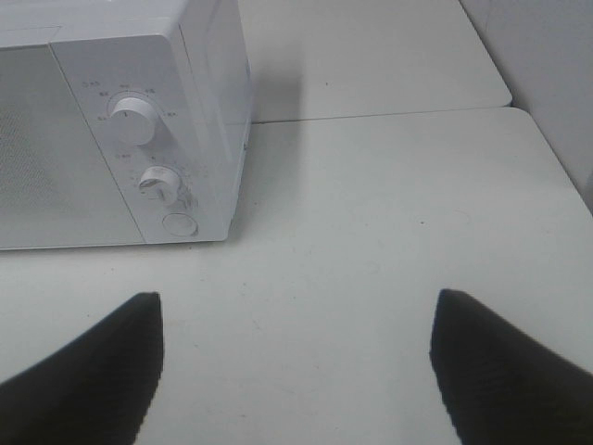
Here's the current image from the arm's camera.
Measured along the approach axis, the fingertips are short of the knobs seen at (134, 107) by 28.1 cm.
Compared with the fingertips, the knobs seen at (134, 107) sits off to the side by 12.5 cm to the left.
